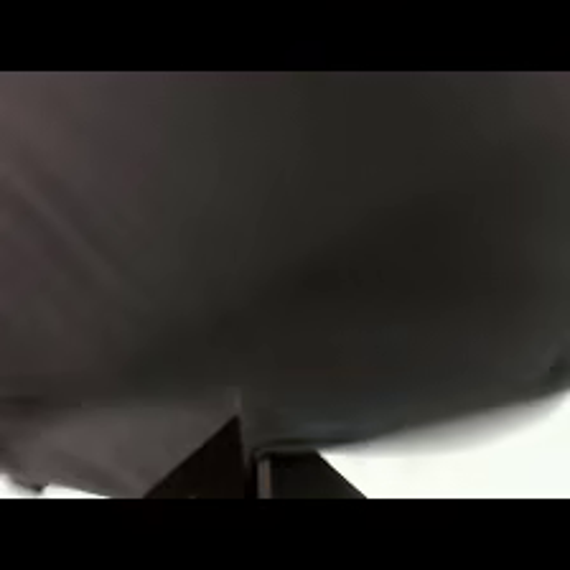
From the look of it, the spot at (235, 461) is 153 mm from the camera.
Looking through the camera, the spot at (166, 482) is about 138 mm away.
From the spot at (337, 482) to the spot at (166, 482) it is 40 mm.
The segment joining the spot at (273, 461) and the spot at (235, 461) has a length of 10 mm.
The spot at (337, 482) lies at roughly 139 mm from the camera.
From the viewpoint of this photo, the spot at (273, 461) is 154 mm away.
